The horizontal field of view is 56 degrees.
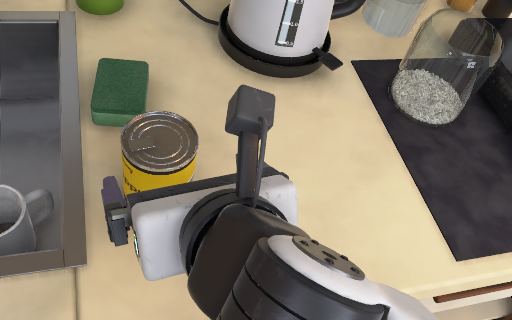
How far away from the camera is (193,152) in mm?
472

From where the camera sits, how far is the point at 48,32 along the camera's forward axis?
2.360ft

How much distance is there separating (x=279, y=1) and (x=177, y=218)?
43.2 cm

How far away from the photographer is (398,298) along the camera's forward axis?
235 mm

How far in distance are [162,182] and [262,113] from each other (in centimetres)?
21.5

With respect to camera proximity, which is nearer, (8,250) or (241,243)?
(241,243)

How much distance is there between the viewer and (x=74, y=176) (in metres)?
0.550

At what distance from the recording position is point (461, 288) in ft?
1.913

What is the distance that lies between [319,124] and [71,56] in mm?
360

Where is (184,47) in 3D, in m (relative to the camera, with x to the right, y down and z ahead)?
(-0.108, -0.171, 0.728)

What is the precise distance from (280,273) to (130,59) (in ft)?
1.838

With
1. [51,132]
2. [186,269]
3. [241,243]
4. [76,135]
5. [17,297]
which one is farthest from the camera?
[51,132]

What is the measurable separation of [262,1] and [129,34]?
21.3 cm

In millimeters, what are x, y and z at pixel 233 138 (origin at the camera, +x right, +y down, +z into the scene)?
(-30, -28, 634)

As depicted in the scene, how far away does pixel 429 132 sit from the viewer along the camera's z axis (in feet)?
2.317

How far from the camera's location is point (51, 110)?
2.644ft

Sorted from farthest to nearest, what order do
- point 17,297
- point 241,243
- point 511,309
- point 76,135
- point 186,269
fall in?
point 511,309
point 76,135
point 17,297
point 186,269
point 241,243

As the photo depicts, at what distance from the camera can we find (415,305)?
0.239 m

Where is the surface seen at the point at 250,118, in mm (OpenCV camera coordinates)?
(-3, -24, 275)

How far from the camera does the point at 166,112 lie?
493mm

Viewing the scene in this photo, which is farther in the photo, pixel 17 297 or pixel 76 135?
pixel 76 135

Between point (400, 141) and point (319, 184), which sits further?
point (400, 141)

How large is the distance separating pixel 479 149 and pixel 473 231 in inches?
6.00
